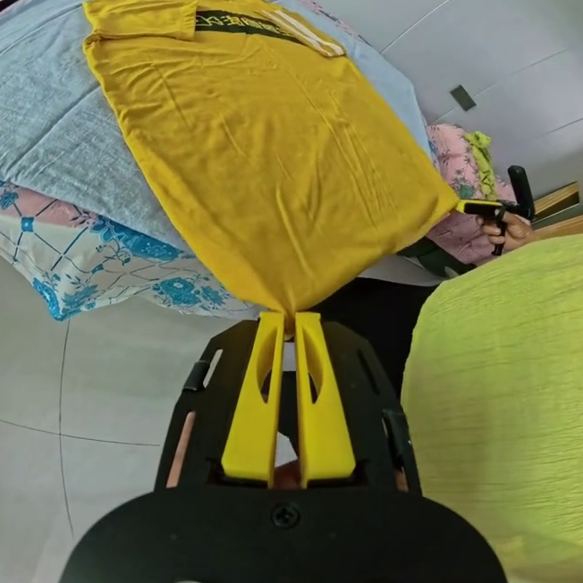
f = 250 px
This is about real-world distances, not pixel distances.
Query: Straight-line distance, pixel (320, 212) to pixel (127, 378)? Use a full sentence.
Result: A straight line from pixel (320, 212) to pixel (127, 378) would be 0.958 m long.
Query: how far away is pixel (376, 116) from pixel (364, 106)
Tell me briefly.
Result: The 3D distance between pixel (364, 106) and pixel (376, 116) comes to 0.035 m.
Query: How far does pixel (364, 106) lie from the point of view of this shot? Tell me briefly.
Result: The camera is separated from pixel (364, 106) by 0.442 m.
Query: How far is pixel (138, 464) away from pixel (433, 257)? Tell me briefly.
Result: The distance of pixel (138, 464) from pixel (433, 257) is about 2.320 m.
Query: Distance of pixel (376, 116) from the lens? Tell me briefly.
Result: From the lens, pixel (376, 116) is about 0.457 m away.
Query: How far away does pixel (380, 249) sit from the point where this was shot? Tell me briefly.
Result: In camera coordinates, pixel (380, 249) has a depth of 0.348 m.
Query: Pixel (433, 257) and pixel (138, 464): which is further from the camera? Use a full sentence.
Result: When pixel (433, 257) and pixel (138, 464) are compared by camera distance, the farther is pixel (433, 257).
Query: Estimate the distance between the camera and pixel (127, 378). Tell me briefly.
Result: Pixel (127, 378) lies at roughly 0.822 m from the camera.
